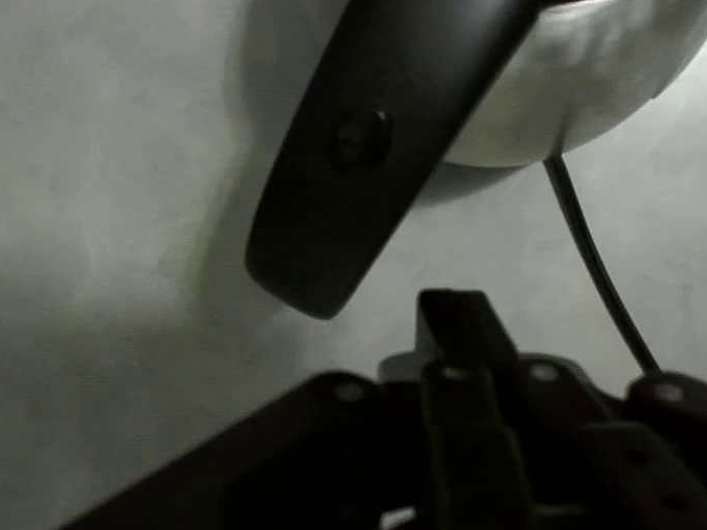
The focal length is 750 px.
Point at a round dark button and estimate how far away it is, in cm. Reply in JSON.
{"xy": [361, 133], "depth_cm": 18.0}
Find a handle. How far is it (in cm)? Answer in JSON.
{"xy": [439, 17], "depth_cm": 17.3}
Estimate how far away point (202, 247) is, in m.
0.430
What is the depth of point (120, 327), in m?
0.444
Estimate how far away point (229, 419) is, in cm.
44.1
